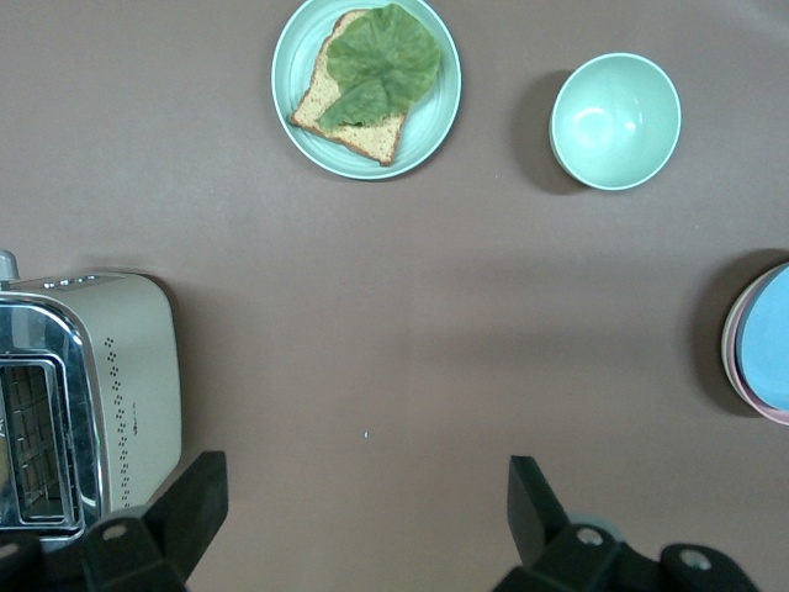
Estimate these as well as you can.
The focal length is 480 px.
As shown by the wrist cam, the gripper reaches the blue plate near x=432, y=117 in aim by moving up.
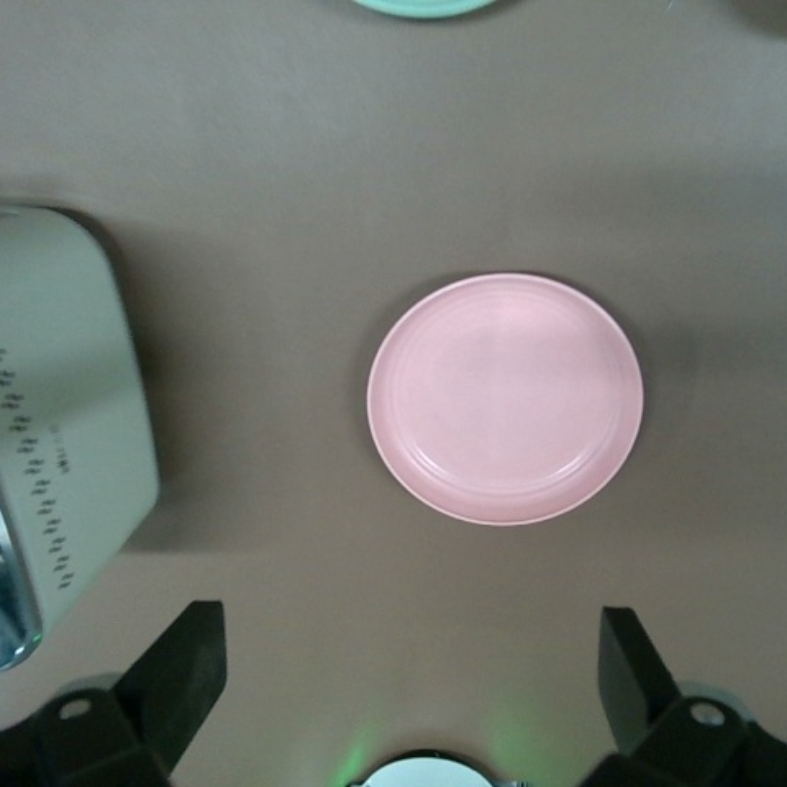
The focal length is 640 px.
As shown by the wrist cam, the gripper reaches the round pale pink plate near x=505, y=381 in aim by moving up.
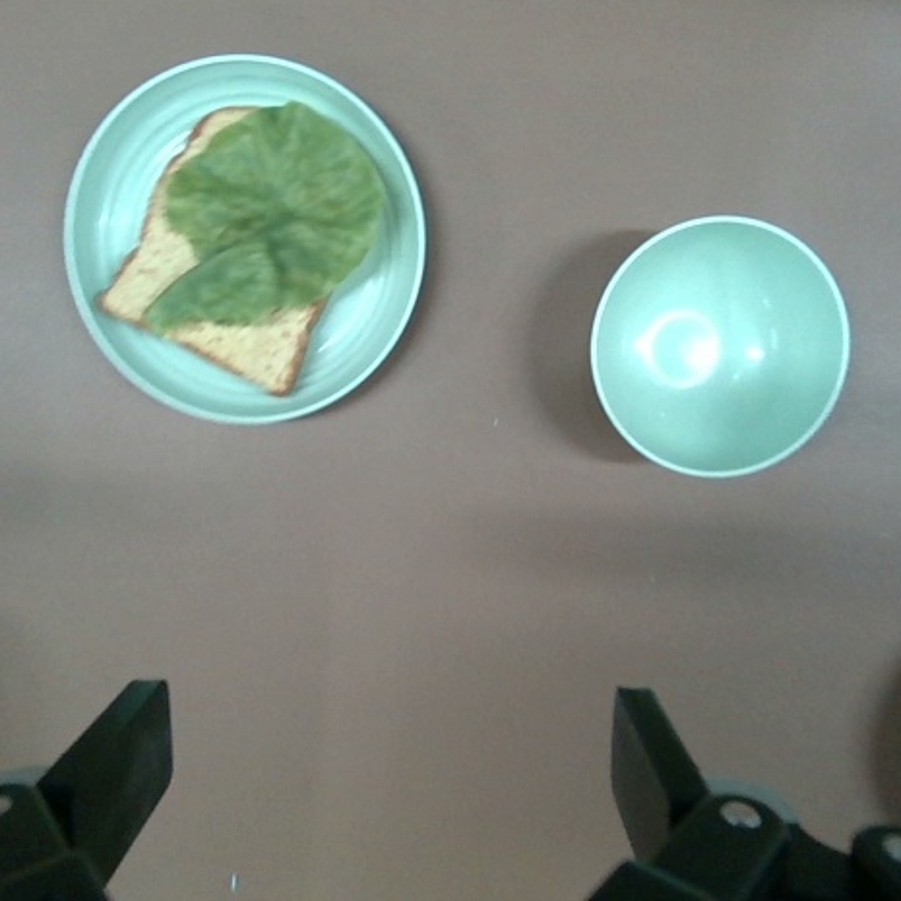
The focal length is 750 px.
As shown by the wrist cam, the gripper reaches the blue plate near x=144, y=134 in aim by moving up.
